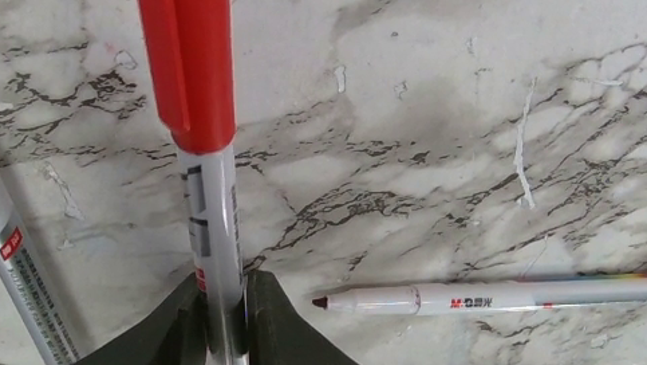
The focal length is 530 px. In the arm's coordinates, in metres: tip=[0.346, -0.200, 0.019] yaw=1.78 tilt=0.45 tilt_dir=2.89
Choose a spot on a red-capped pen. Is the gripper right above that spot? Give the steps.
Red-capped pen: pixel (184, 35)
Spot straight below the gripper: (227, 281)
Error right in the picture ≈ -0.014 m
Error up in the picture ≈ 0.074 m
Picture right, in the arm's axes = (cos(yaw), sin(yaw)) = (cos(1.78), sin(1.78)) = (-0.208, 0.978)
Picture up, in the arm's axes = (-sin(yaw), cos(yaw)) = (-0.978, -0.208)
Move = error right × picture right + error up × picture up = -0.014 × (-0.208, 0.978) + 0.074 × (-0.978, -0.208) = (-0.069, -0.029) m
Goal = tip + move = (0.346, -0.200) + (-0.069, -0.029) = (0.277, -0.229) m
Length of the move = √((-0.069)² + (-0.029)²) = 0.075 m
Lined up (within 0.02 m)? 0.075 ≥ 0.02, so no
